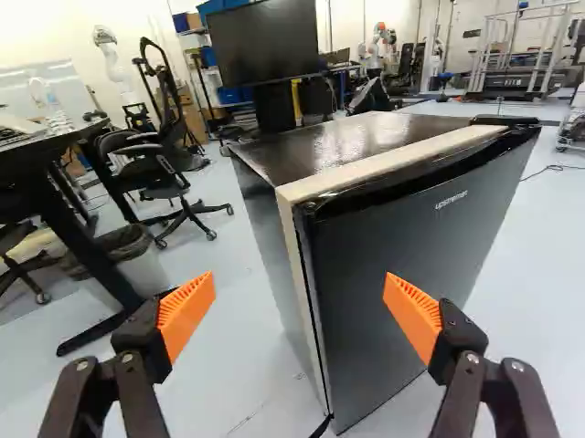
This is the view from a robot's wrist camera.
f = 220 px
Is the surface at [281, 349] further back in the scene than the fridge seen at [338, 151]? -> yep
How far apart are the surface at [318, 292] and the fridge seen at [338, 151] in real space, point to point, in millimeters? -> 228 millimeters
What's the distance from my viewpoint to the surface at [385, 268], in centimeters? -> 32.3 centimeters
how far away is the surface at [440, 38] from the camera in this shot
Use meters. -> 6.961 meters
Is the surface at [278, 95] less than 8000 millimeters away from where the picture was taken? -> yep
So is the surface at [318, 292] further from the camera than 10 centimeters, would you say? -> yep
